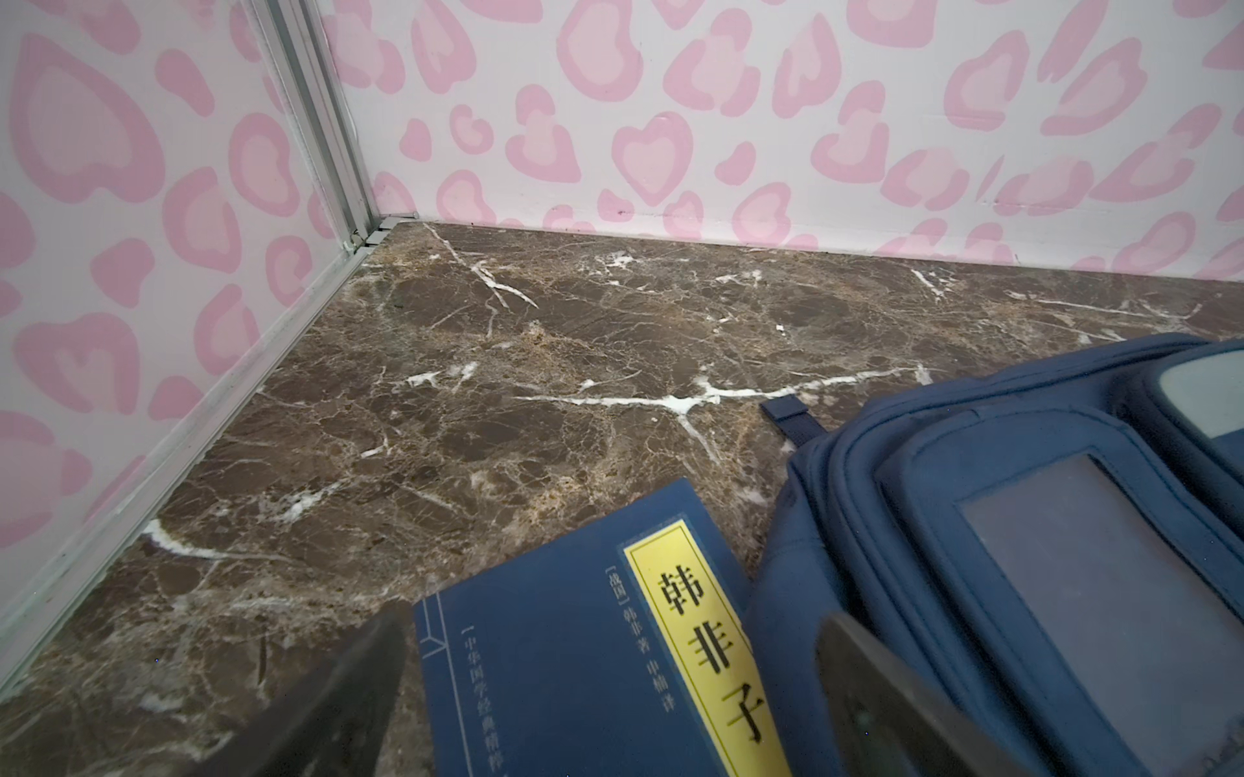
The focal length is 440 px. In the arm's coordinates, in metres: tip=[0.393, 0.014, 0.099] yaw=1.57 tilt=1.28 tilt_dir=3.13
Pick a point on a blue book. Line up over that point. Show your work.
Blue book: at (589, 667)
Spot straight below the gripper: (592, 727)
Gap right in the image ~ -0.001 m
Gap up in the image ~ 0.017 m
Image right, in the arm's axes = (cos(yaw), sin(yaw)) = (cos(1.57), sin(1.57)) = (0.001, 1.000)
Image up, in the arm's axes = (-sin(yaw), cos(yaw)) = (-1.000, 0.001)
Move = gap right * image right + gap up * image up = -0.001 * (0.001, 1.000) + 0.017 * (-1.000, 0.001) = (-0.017, -0.001) m
Goal = tip + move = (0.393, 0.014) + (-0.017, -0.001) = (0.376, 0.013) m
Length of the move = sqrt((-0.017)**2 + (-0.001)**2) = 0.017 m
Already lined up (within 0.02 m)? 0.017 < 0.02, so yes
